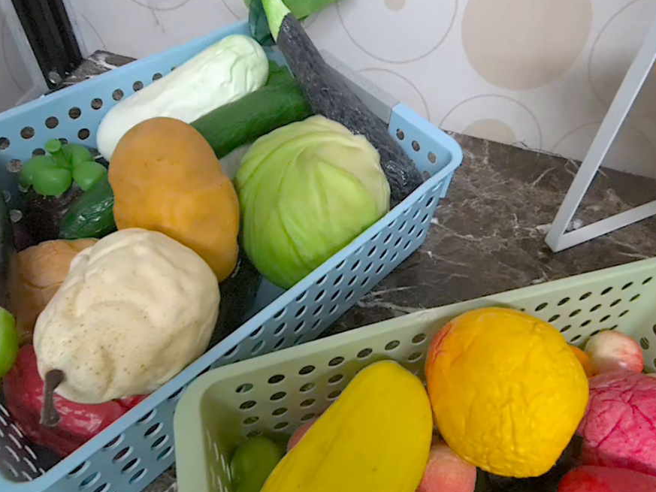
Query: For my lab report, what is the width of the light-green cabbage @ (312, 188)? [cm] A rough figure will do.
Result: approximately 9 centimeters
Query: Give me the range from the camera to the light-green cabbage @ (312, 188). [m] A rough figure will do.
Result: approximately 0.27 meters
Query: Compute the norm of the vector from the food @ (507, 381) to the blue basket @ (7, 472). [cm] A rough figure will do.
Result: approximately 20 centimeters
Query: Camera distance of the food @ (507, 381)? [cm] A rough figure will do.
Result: approximately 21 centimeters
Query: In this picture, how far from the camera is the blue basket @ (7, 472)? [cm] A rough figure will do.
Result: approximately 19 centimeters
